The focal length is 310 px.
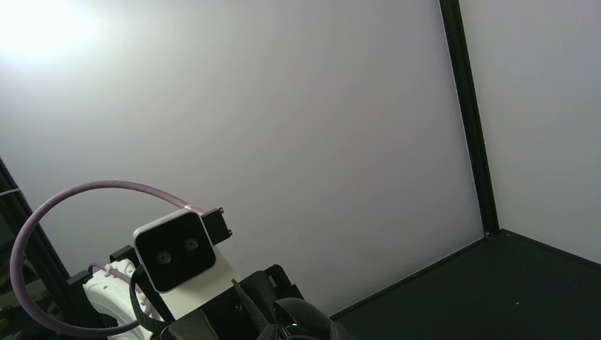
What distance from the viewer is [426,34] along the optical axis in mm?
736

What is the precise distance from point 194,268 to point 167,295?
2.3 centimetres

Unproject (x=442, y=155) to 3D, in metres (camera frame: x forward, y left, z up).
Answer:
(0.803, -0.382, 0.041)

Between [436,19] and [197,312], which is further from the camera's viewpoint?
[436,19]

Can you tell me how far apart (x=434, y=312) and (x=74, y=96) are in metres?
0.837

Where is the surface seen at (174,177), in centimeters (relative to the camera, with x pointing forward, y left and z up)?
(64.2, 25.7, -1.3)

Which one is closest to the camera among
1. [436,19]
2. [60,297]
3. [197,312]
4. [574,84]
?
[197,312]

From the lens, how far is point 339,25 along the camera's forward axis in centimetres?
67.8

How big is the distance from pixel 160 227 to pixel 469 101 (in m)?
0.808

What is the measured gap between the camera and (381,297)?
733 millimetres

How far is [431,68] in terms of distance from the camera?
75.4 cm

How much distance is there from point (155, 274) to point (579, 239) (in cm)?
85.7

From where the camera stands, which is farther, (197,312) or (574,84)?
(574,84)

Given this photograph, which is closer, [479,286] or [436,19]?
[479,286]

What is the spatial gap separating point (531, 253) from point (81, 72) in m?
1.036

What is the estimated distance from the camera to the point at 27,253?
1.912ft

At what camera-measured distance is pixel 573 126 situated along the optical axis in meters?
0.587

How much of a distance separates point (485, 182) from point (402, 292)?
37.9cm

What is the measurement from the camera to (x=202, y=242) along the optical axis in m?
0.198

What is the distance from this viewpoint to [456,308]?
633mm

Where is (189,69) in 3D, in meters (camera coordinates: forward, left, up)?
(0.616, 0.217, 0.206)

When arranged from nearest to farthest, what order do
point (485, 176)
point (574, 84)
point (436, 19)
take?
1. point (574, 84)
2. point (436, 19)
3. point (485, 176)

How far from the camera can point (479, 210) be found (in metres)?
0.864
